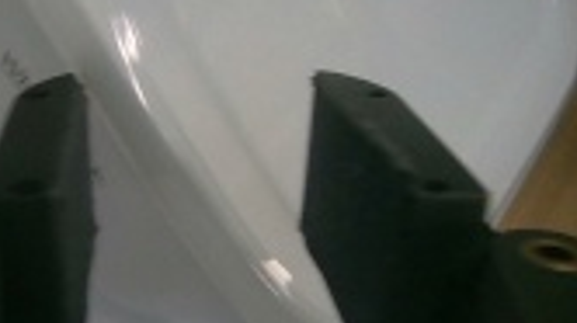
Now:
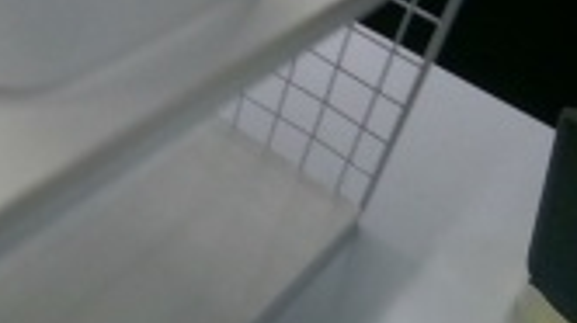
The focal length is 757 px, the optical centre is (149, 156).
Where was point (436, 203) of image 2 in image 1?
out of view
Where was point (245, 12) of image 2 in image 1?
out of view
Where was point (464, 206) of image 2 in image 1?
out of view
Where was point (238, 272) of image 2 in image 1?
out of view
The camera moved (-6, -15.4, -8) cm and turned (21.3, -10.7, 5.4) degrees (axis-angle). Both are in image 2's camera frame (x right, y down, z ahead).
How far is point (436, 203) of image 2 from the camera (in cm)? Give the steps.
Match in image 1: out of view, so can't triangulate
Depth by eye ≈ 47.1 cm
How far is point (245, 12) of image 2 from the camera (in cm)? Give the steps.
Match in image 1: out of view, so can't triangulate
Depth by eye ≈ 21.7 cm
